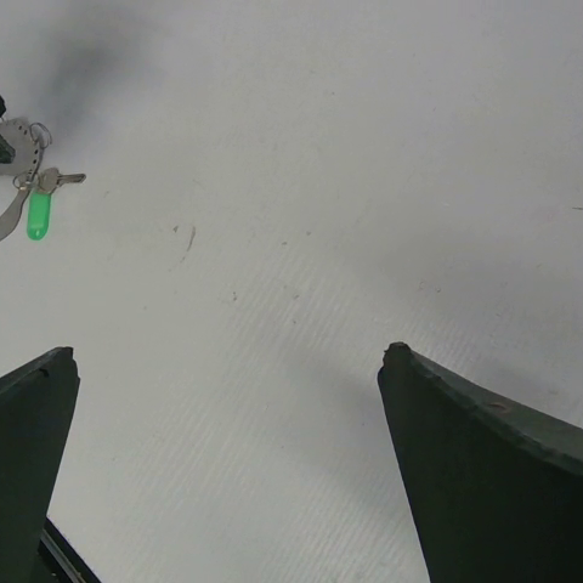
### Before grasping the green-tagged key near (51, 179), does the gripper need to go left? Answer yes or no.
yes

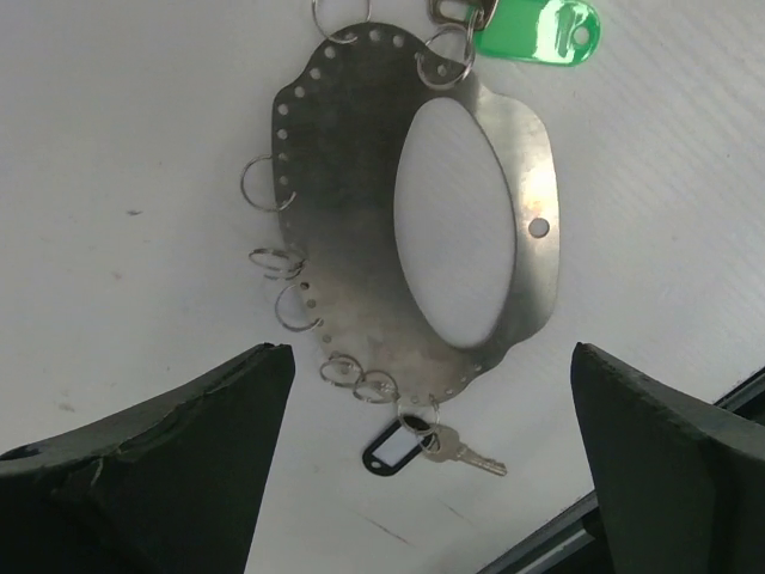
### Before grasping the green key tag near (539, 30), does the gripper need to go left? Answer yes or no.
no

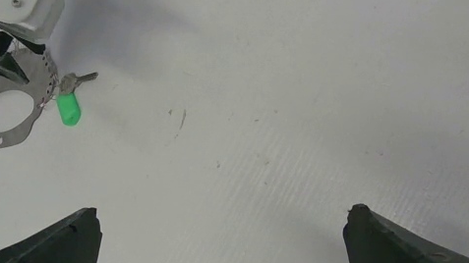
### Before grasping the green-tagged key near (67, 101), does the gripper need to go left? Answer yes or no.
yes

